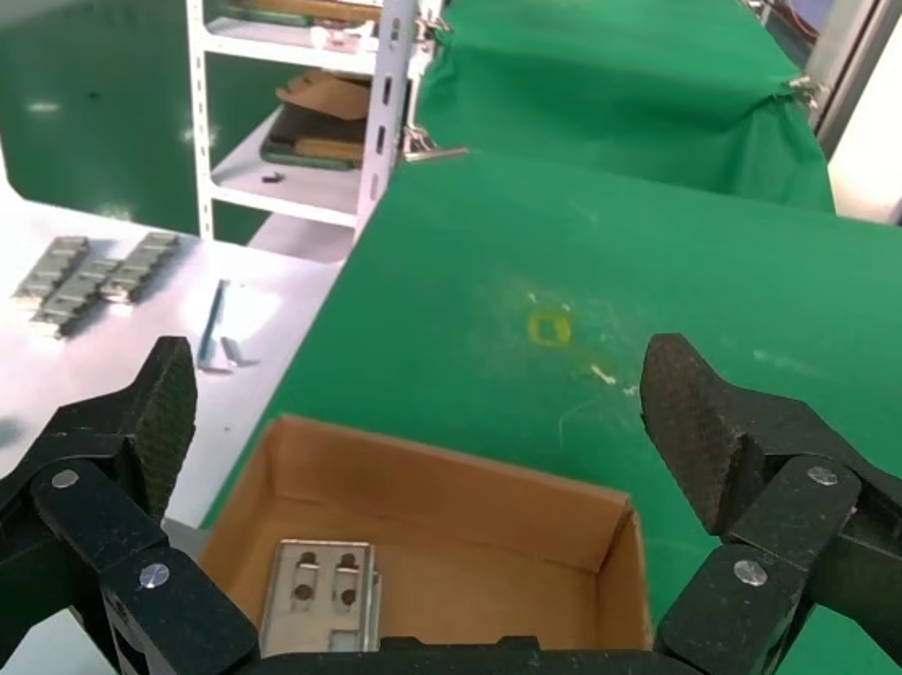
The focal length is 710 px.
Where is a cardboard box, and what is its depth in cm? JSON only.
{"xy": [506, 541], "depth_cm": 36.2}
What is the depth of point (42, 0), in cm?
17.3
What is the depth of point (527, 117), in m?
1.234
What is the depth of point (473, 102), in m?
1.242
